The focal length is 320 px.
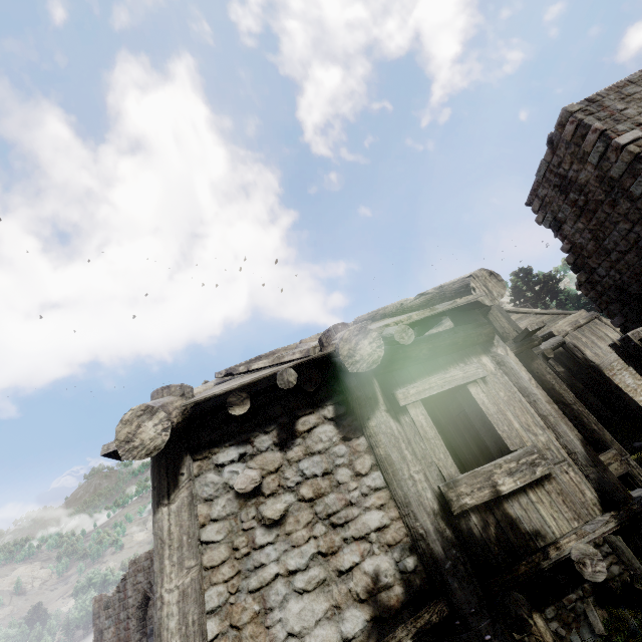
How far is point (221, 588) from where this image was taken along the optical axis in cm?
319

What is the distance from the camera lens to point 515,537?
350 cm

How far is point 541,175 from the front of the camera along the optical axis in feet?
42.2

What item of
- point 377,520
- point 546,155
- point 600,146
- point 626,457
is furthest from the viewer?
point 546,155

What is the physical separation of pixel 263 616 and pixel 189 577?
31.9 inches

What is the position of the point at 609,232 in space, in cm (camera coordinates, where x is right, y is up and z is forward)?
(1017, 313, 1132)

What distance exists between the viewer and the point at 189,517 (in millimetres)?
3480

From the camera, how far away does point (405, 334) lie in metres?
3.77

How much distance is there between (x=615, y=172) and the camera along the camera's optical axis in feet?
33.2

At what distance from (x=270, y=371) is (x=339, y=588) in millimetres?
2303

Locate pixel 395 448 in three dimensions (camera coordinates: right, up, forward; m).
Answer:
(0.88, -1.51, 3.79)

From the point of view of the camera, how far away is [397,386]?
4.56 metres

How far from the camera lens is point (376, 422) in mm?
3967

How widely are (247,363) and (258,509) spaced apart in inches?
254

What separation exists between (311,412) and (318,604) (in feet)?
6.24

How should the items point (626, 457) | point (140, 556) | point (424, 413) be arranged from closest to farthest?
point (424, 413)
point (626, 457)
point (140, 556)

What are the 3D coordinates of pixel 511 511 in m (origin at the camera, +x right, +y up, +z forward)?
(2.16, -2.16, 3.64)

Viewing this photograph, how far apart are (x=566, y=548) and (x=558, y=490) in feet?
2.02

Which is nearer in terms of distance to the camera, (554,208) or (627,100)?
(627,100)

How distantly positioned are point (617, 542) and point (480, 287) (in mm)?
7483

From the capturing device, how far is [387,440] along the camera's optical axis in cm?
384

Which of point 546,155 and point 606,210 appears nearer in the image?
point 606,210

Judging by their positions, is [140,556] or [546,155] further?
[140,556]
